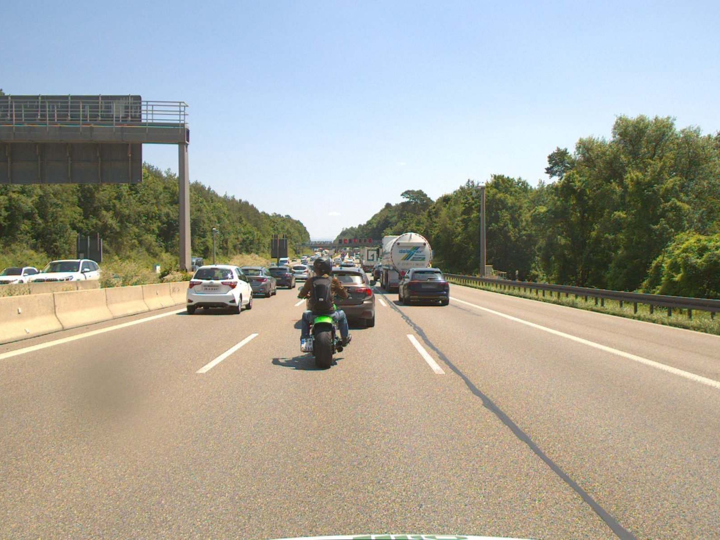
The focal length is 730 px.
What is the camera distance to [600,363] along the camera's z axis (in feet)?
38.3

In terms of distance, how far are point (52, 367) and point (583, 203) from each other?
186ft

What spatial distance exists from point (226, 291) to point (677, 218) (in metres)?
34.5

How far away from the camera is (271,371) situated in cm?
1054

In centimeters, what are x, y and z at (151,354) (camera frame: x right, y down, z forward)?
(-356, 138, 1248)

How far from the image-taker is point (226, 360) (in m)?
11.9

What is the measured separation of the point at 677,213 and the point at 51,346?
43.9 metres

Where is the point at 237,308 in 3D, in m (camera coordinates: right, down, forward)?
(-3.81, 1.15, 22.70)

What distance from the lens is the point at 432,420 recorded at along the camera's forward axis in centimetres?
727

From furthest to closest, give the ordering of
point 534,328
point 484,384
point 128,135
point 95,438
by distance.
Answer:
point 128,135 → point 534,328 → point 484,384 → point 95,438

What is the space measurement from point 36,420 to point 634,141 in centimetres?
5487

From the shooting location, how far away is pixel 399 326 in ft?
60.8

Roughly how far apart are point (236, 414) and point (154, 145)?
29.0m

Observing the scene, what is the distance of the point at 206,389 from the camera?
8.97 metres

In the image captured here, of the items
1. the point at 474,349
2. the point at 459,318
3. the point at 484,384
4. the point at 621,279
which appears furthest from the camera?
the point at 621,279

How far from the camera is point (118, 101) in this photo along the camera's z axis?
33.7 m

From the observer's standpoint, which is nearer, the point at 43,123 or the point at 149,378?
the point at 149,378

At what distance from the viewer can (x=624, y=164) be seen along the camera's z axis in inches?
2089

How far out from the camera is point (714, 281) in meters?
37.5

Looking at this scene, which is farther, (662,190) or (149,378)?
(662,190)

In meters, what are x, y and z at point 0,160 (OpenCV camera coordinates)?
(-17.11, -4.94, 34.81)

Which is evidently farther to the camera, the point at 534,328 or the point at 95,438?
the point at 534,328

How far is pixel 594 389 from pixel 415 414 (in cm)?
301
